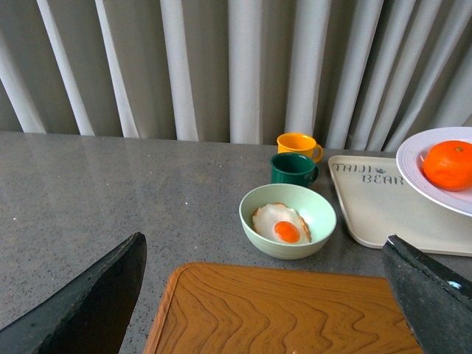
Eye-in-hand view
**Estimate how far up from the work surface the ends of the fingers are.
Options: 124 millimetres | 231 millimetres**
231 millimetres

